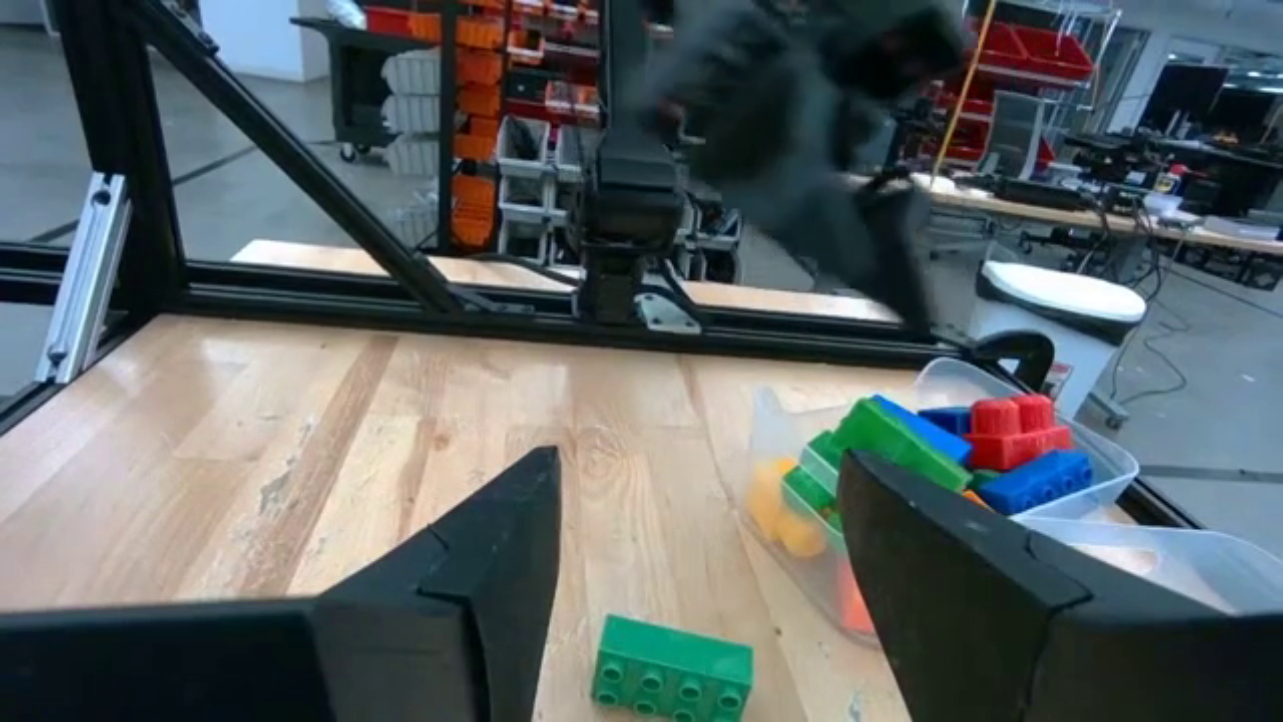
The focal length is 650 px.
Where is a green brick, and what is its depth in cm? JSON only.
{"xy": [871, 430], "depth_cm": 34.5}
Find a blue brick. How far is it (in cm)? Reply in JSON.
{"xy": [955, 448], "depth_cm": 34.0}
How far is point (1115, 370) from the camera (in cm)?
302.1
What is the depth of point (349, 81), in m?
3.232
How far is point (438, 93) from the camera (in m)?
2.209
